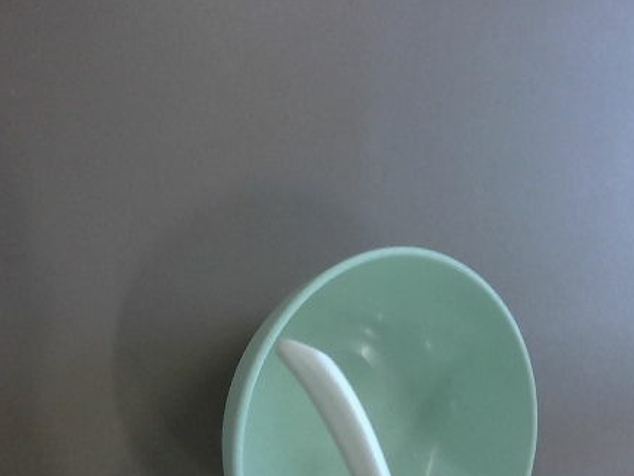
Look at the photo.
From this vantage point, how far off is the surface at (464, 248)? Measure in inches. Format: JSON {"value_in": 13.4}
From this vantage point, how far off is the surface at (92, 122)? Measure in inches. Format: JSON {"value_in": 10.1}
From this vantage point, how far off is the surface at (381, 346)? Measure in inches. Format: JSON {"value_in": 11.7}
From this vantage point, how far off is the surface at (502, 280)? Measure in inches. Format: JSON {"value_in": 13.8}
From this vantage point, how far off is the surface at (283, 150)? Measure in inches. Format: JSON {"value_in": 11.6}
